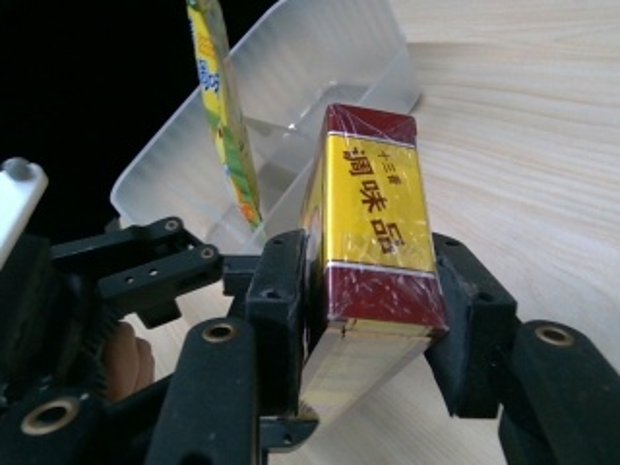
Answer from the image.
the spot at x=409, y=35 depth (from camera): 0.401 m
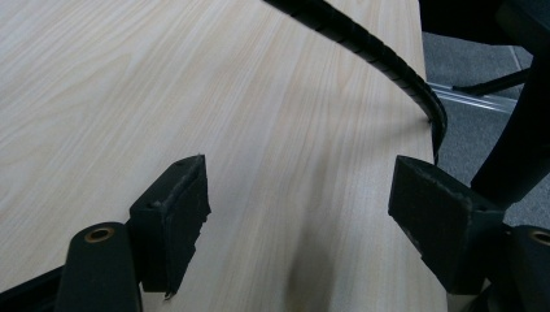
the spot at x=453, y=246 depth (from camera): 0.071 m
